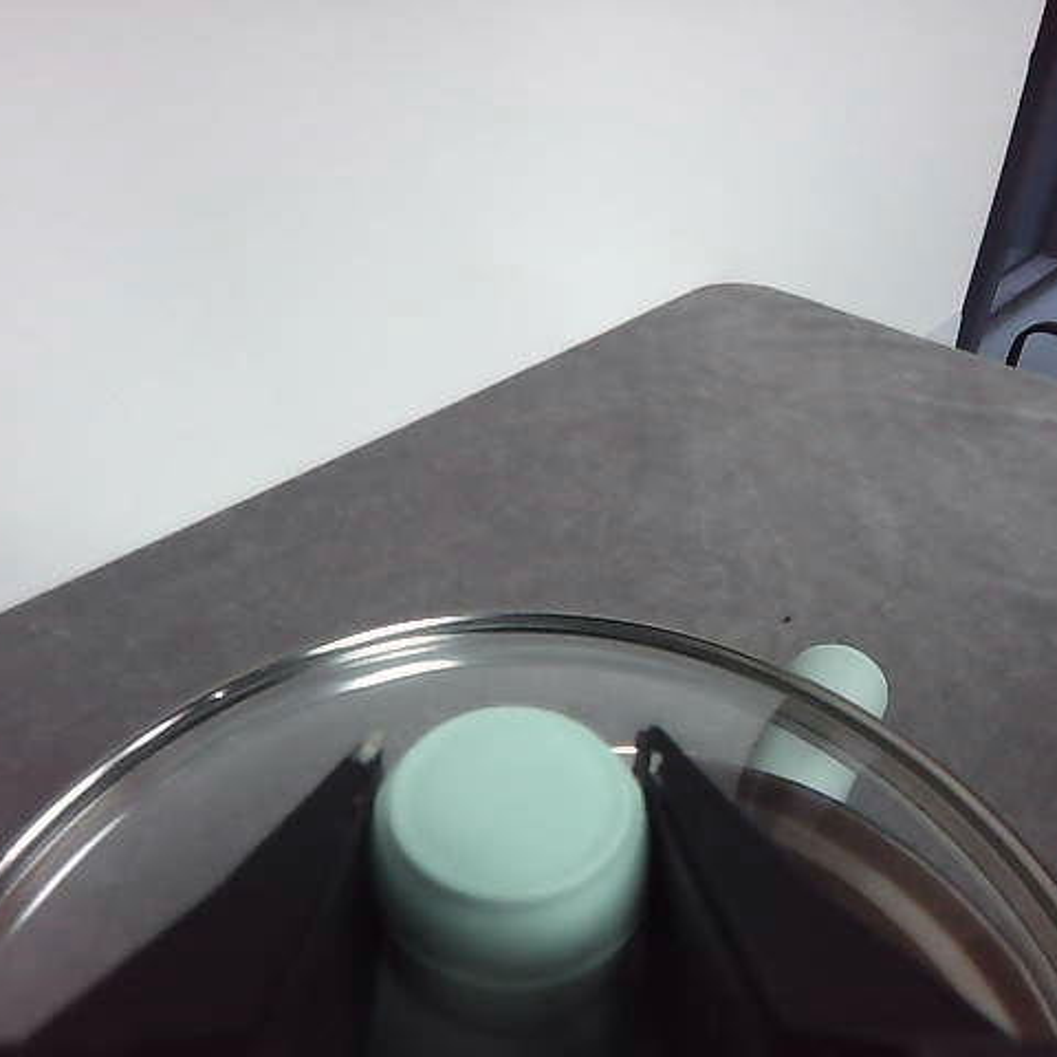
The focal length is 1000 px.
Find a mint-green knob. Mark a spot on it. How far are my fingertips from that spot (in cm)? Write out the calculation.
Where the fingertips would meet: pixel (518, 769), depth ≈ 12.3 cm
Mint-green knob: pixel (509, 846), depth ≈ 9.9 cm
Ahead = object depth - fingertip depth = 9.9 - 12.3 = -2.4 cm
Right of the fingertips ≈ -0.1 cm
Down from the fingertips ≈ 0.2 cm
Distance = sqrt(ahead^2 + right^2 + down^2) = sqrt((-2.4)^2 + (-0.1)^2 + 0.2^2) = 2.4 cm
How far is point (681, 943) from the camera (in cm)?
9.5
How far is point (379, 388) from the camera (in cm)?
65.9
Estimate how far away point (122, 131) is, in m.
0.467
